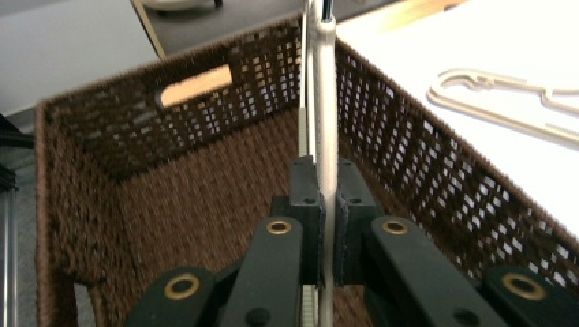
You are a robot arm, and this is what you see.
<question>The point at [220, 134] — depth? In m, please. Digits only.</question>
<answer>0.358</answer>
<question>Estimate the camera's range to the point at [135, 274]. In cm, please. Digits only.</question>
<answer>26.8</answer>
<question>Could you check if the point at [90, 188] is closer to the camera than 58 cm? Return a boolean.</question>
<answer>true</answer>
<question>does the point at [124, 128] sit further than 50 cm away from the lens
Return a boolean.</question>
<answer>false</answer>
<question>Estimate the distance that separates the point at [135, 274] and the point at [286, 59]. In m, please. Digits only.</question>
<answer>0.266</answer>
